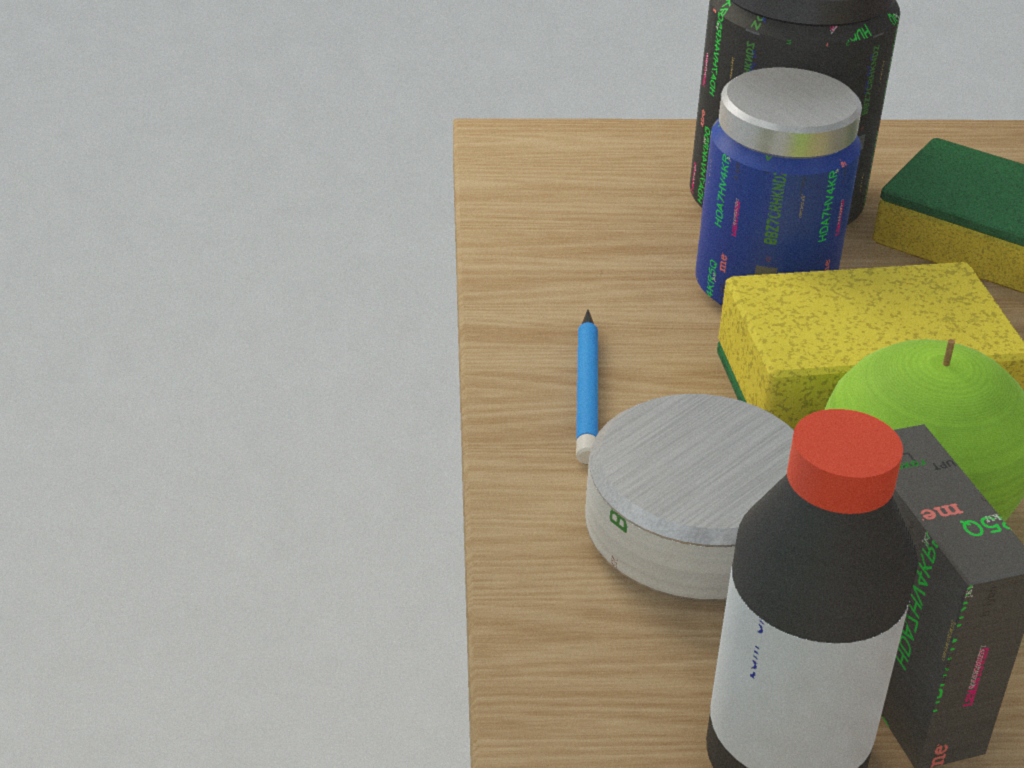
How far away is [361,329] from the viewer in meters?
2.148

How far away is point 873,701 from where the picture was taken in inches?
18.32

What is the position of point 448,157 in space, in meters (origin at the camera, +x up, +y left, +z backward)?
(0.368, 0.103, -2.542)

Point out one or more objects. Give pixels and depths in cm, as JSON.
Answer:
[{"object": "box", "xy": [952, 610], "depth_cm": 46.3}, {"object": "can", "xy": [681, 488], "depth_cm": 55.7}]

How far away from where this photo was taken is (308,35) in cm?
289.9

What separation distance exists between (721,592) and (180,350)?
163.4cm

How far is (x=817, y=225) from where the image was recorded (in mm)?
671

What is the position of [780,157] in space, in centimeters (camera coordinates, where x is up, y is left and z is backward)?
(9.5, -11.2, -65.4)

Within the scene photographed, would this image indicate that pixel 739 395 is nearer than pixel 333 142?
Yes

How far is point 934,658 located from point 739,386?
19.8 cm

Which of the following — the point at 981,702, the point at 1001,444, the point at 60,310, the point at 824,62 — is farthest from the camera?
the point at 60,310

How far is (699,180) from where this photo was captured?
2.518 ft

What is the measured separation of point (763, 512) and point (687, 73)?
2451mm

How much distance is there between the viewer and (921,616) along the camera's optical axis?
48.2 cm

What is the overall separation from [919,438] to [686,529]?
86mm

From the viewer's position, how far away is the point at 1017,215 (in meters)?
0.726

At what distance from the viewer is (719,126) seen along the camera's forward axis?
0.679m

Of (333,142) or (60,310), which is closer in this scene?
(60,310)
